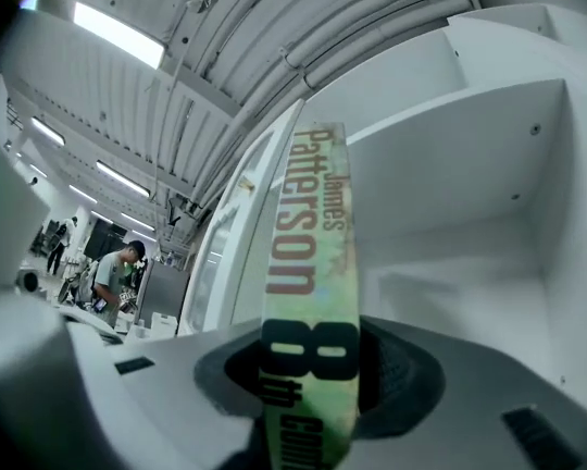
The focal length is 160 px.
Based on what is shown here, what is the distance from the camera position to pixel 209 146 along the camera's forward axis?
179.3 cm

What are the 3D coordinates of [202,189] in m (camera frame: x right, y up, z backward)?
(-1.225, 0.596, -2.058)

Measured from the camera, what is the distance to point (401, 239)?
0.929 ft

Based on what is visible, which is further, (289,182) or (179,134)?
(179,134)

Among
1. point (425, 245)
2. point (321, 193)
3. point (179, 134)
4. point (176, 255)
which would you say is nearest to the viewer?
point (321, 193)

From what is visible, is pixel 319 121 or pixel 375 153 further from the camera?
pixel 319 121

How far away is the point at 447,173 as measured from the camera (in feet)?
0.446

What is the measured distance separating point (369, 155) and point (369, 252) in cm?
23.0

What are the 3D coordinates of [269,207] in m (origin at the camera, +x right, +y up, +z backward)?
(-0.037, 0.042, -0.246)

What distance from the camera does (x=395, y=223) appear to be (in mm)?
256

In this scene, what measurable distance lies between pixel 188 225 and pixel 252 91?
9.431 feet

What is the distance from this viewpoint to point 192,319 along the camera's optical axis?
29.4 cm

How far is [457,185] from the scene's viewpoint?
14.3 cm

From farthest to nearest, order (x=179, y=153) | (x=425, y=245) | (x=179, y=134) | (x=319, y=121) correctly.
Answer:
(x=179, y=153) → (x=179, y=134) → (x=319, y=121) → (x=425, y=245)

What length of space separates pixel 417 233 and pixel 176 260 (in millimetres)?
3081

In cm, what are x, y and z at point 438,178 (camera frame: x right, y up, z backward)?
(17.4, 6.9, -14.8)

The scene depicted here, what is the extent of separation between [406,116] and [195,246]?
3.155m

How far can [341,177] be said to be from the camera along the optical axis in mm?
93

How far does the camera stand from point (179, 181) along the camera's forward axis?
249.7cm

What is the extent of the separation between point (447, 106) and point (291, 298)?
0.188 meters

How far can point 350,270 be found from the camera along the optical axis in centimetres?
7.1

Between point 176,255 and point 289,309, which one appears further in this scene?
point 176,255

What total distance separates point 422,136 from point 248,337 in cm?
20.8
